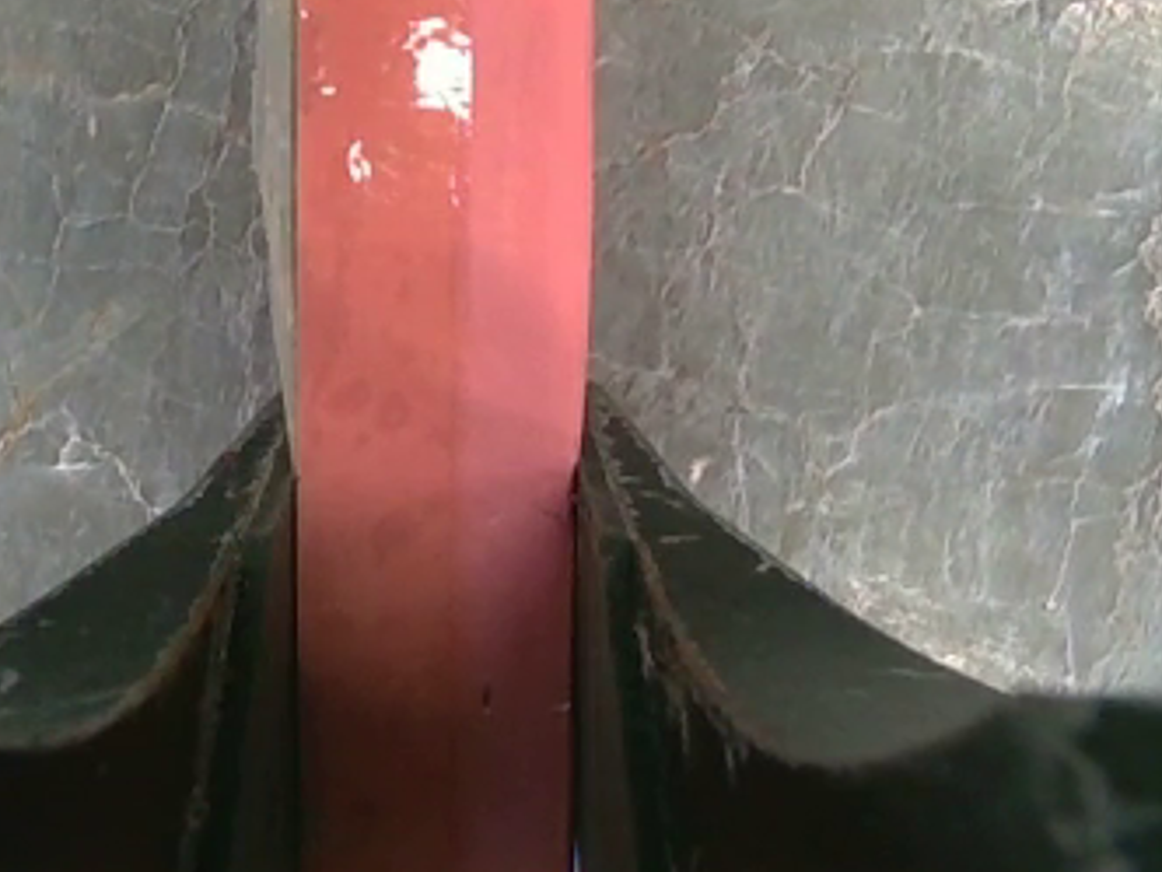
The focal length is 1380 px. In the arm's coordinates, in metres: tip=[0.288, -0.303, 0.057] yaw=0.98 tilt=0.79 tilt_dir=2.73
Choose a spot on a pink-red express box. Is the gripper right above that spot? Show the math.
Pink-red express box: pixel (435, 103)
Where the gripper would land: (440, 428)
Offset right in the image ≈ 0.007 m
Offset up in the image ≈ 0.035 m
Image right, in the arm's axes = (cos(yaw), sin(yaw)) = (cos(0.98), sin(0.98)) = (0.557, 0.830)
Image up, in the arm's axes = (-sin(yaw), cos(yaw)) = (-0.830, 0.557)
Move = offset right × image right + offset up × image up = 0.007 × (0.557, 0.830) + 0.035 × (-0.830, 0.557) = (-0.025, 0.025) m
Goal = tip + move = (0.288, -0.303) + (-0.025, 0.025) = (0.263, -0.278) m
Distance to move = √((-0.025)² + 0.025²) = 0.035 m
Lined up (within 0.02 m)? 0.035 ≥ 0.02, so no
